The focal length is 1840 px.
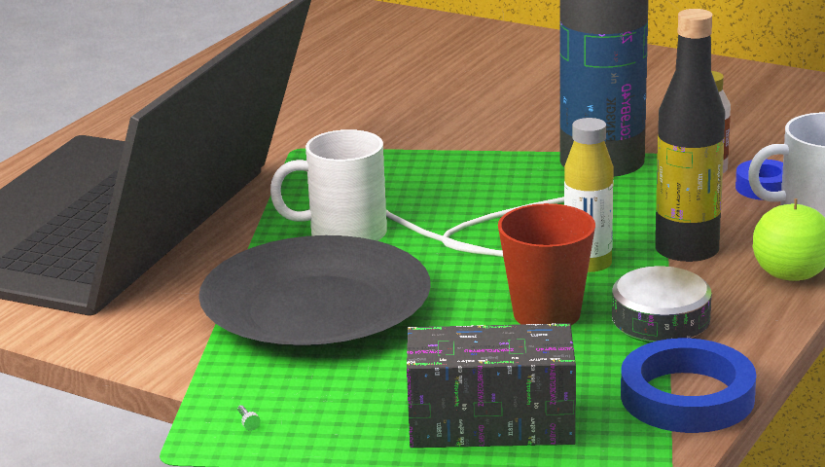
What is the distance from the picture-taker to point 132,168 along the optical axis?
157.3cm

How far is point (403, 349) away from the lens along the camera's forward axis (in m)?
1.58

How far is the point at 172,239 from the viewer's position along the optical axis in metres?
1.76

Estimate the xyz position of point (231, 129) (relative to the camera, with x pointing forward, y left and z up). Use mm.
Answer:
(1766, 174, 99)

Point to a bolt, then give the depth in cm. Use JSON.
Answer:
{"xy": [249, 418], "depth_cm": 146.5}

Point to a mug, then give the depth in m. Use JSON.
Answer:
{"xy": [797, 163], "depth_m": 1.744}

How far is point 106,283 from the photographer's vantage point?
164.3cm

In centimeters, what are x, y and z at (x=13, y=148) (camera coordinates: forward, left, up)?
(383.9, 83.4, 17.8)

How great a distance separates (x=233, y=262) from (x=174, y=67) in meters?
0.57

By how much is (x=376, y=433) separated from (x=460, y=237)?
35.0cm

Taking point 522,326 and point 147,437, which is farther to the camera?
point 147,437

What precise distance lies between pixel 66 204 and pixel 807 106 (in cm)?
81.0

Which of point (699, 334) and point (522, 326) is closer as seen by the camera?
point (522, 326)

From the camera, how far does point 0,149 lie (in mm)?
3837

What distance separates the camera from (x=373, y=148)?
177.1 centimetres

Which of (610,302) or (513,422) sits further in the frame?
(610,302)

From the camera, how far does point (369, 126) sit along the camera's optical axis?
79.46 inches

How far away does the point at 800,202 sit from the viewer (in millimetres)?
1757

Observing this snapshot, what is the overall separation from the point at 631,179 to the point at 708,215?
0.632ft
